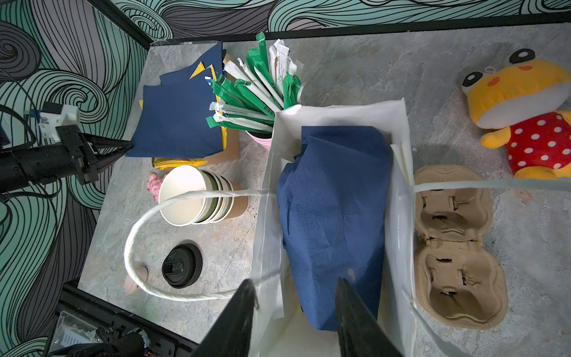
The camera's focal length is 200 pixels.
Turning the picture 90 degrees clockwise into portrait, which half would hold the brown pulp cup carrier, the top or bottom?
bottom
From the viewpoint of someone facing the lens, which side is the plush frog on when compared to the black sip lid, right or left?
left
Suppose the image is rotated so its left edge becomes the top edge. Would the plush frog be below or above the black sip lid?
below
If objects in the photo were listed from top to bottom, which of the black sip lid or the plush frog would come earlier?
the plush frog
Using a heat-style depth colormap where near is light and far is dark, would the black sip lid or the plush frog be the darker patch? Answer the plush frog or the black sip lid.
the black sip lid
